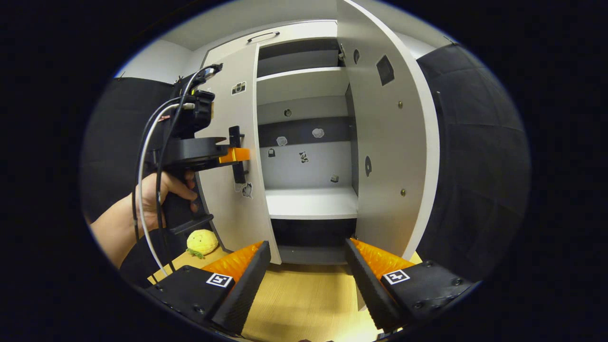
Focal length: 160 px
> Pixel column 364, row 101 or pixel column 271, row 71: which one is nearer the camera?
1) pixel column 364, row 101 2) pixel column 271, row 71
1) pixel column 364, row 101
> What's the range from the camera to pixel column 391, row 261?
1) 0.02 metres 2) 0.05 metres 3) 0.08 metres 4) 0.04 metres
3) 0.08 metres
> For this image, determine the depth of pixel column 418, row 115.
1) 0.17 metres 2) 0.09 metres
2) 0.09 metres
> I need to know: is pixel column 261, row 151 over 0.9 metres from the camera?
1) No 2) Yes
1) No
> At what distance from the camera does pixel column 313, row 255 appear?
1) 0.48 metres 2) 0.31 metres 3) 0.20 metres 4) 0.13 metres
1) 0.48 metres
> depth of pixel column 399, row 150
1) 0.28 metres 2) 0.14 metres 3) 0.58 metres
2) 0.14 metres
